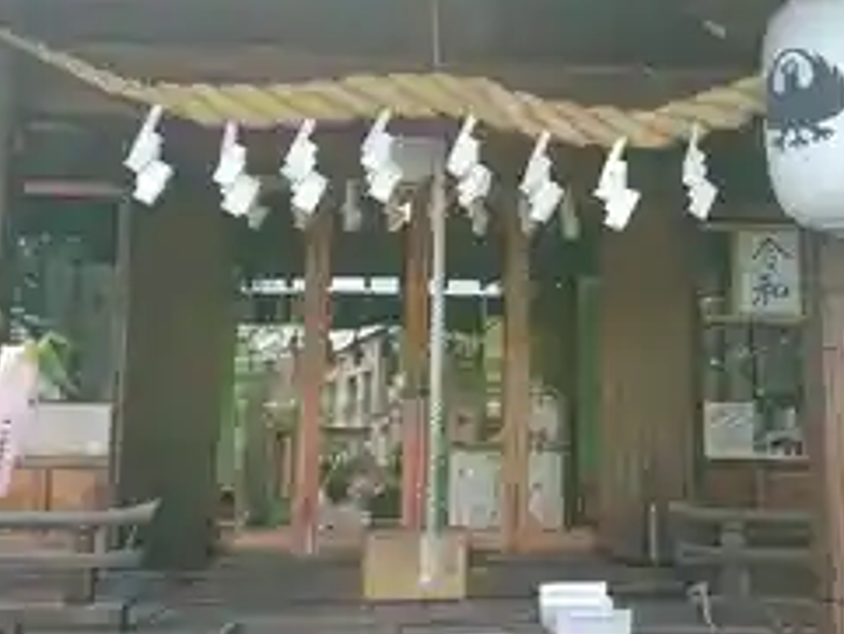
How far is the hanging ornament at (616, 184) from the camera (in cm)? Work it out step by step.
Edge pixels: (620, 138), (617, 230)
Actual size ≈ 29.3 cm
Apparent size = sqrt((620 - 617)^2 + (230 - 138)^2) = 92 px
Focal length ≈ 1220 px
Depth = focal length * actual size / apparent size = 1220 * 29.3 / 92 = 388.5 cm
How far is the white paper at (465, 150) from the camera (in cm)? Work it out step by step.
Edge pixels: (477, 120), (454, 177)
Actual size ≈ 19.8 cm
Apparent size = sqrt((477 - 454)^2 + (177 - 120)^2) = 61 px
Depth = focal length * actual size / apparent size = 1220 * 19.8 / 61 = 396.0 cm
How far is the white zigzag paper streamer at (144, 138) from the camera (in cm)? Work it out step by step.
Edge pixels: (162, 109), (131, 171)
Actual size ≈ 21.8 cm
Apparent size = sqrt((162 - 131)^2 + (171 - 109)^2) = 69 px
Depth = focal length * actual size / apparent size = 1220 * 21.8 / 69 = 385.4 cm
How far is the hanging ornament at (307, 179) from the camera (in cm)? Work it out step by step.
Edge pixels: (313, 120), (298, 225)
Actual size ≈ 34.3 cm
Apparent size = sqrt((313 - 298)^2 + (225 - 120)^2) = 106 px
Depth = focal length * actual size / apparent size = 1220 * 34.3 / 106 = 394.8 cm
